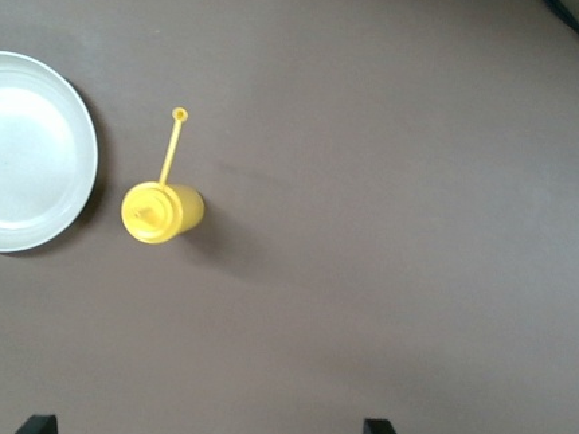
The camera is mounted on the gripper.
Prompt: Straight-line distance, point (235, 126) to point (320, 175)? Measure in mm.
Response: Estimated: 99 mm.

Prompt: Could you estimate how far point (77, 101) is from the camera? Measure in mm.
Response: The camera is 500 mm from point (77, 101).

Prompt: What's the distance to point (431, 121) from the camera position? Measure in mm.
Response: Point (431, 121) sits about 543 mm away.

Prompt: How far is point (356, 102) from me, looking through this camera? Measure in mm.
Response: 538 mm from the camera.

